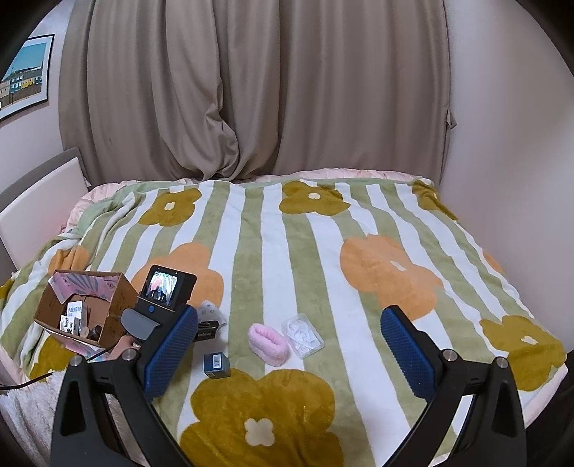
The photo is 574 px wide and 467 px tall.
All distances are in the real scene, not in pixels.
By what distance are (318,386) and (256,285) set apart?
0.835 feet

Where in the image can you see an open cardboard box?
(86, 309)

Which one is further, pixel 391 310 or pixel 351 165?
pixel 351 165

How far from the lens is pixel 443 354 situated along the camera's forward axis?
0.064m

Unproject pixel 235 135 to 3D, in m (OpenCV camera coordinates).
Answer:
(-0.231, -0.483, 0.877)

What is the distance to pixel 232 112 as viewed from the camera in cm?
82.8

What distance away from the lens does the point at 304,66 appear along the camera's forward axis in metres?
0.737

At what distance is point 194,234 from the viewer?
2.061 feet

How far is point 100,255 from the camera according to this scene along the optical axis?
1.777ft

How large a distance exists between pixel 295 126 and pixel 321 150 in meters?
0.182

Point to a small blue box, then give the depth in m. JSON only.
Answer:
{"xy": [216, 365], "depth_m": 0.315}

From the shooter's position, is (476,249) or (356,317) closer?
(356,317)

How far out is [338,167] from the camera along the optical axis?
1043 mm

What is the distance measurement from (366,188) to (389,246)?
1.223 feet

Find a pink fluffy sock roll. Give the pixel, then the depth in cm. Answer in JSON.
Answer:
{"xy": [268, 343], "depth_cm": 33.5}

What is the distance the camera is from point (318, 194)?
30.89 inches

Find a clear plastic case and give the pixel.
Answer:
(302, 331)

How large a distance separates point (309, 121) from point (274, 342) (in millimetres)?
959

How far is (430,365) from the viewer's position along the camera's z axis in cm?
6.1

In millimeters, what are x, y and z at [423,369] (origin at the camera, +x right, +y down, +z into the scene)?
(54, 49, 64)
